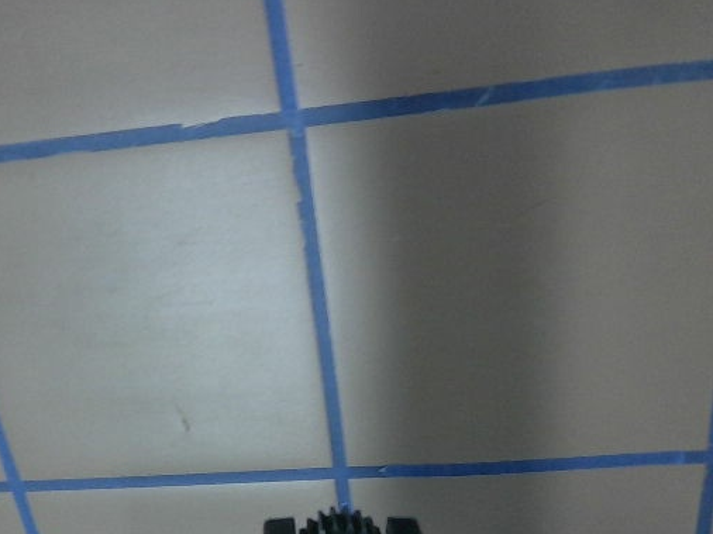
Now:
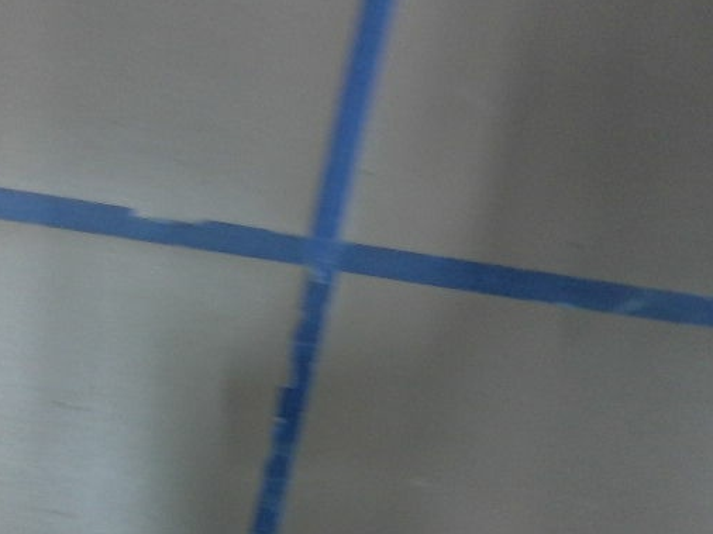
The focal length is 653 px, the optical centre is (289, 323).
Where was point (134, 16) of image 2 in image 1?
out of view
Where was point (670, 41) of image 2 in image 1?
out of view
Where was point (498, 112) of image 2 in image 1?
out of view
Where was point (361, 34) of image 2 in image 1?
out of view
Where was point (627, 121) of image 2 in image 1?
out of view
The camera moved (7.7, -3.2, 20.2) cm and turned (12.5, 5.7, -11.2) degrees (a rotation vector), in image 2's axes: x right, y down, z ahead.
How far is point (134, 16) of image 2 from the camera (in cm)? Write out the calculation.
Same point in image 1: out of view, so can't triangulate
Depth: about 20.2 cm
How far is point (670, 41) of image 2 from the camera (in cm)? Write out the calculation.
Same point in image 1: out of view, so can't triangulate
Depth: about 20.0 cm
